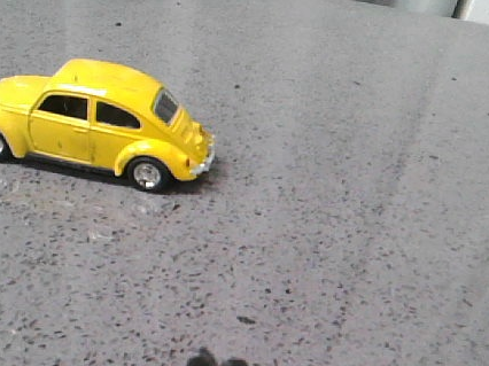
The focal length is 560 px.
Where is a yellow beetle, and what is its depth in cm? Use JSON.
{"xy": [101, 115], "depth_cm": 23.1}
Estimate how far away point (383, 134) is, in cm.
32.8
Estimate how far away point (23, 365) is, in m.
0.164
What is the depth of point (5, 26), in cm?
37.9
